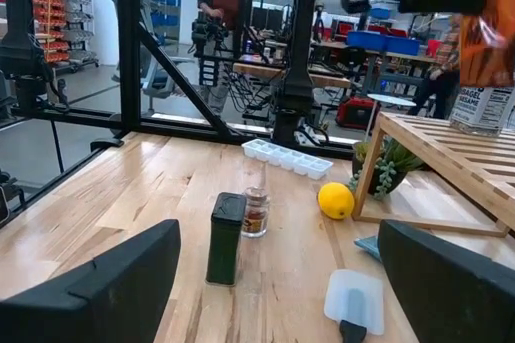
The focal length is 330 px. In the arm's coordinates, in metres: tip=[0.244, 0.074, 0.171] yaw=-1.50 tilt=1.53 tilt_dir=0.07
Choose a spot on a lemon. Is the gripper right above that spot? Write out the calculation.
Lemon: pixel (335, 198)
Spot straight below the gripper: below the picture
Offset right in the picture ≈ 0.129 m
Offset up in the picture ≈ 0.338 m
Picture right, in the arm's axes = (cos(yaw), sin(yaw)) = (cos(-1.50), sin(-1.50)) = (0.071, -0.997)
Picture up, in the arm's axes = (-sin(yaw), cos(yaw)) = (0.997, 0.071)
Move = offset right × picture right + offset up × picture up = 0.129 × (0.071, -0.997) + 0.338 × (0.997, 0.071) = (0.346, -0.105) m
New position = tip + move = (0.244, 0.074) + (0.346, -0.105) = (0.590, -0.031) m
Distance to move = √(0.346² + (-0.105)²) = 0.362 m
Lined up (within 0.02 m)? 0.362 ≥ 0.02, so no
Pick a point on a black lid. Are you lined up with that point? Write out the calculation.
Black lid: pixel (228, 213)
Spot straight below the gripper: below the picture
Offset right in the picture ≈ -0.023 m
Offset up in the picture ≈ 0.186 m
Picture right, in the arm's axes = (cos(yaw), sin(yaw)) = (cos(-1.50), sin(-1.50)) = (0.071, -0.997)
Picture up, in the arm's axes = (-sin(yaw), cos(yaw)) = (0.997, 0.071)
Move = offset right × picture right + offset up × picture up = -0.023 × (0.071, -0.997) + 0.186 × (0.997, 0.071) = (0.184, 0.036) m
New position = tip + move = (0.244, 0.074) + (0.184, 0.036) = (0.428, 0.110) m
Distance to move = √(0.184² + 0.036²) = 0.187 m
Lined up (within 0.02 m)? 0.187 ≥ 0.02, so no
